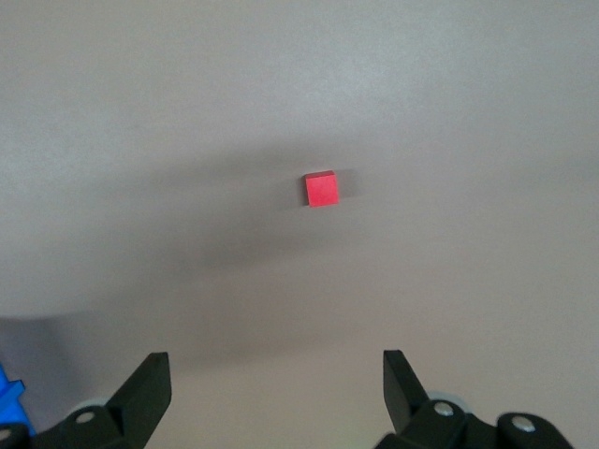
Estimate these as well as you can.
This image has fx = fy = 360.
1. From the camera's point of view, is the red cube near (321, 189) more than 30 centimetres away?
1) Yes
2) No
1) Yes
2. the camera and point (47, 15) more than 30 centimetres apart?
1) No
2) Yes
2) Yes
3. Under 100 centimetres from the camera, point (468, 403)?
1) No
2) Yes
2) Yes
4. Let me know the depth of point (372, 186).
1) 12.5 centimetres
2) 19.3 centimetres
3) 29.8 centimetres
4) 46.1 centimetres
4) 46.1 centimetres
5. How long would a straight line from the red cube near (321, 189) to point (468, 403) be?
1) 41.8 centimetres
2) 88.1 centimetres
1) 41.8 centimetres
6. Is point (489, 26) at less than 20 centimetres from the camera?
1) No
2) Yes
1) No
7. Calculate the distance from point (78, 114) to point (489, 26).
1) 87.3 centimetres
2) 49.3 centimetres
2) 49.3 centimetres
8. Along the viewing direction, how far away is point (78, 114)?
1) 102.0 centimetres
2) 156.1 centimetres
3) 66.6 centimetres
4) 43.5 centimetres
4) 43.5 centimetres
